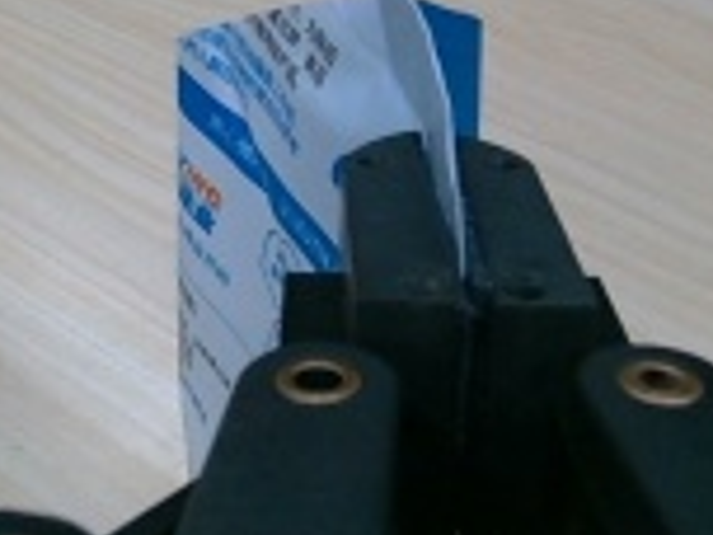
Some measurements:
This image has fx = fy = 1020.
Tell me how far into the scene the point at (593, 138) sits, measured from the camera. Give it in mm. approx. 372 mm
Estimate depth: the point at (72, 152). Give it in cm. approx. 34.6 cm
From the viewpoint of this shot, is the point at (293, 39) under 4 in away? no
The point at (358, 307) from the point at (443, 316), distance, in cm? approx. 0.7 cm
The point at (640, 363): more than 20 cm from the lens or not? no
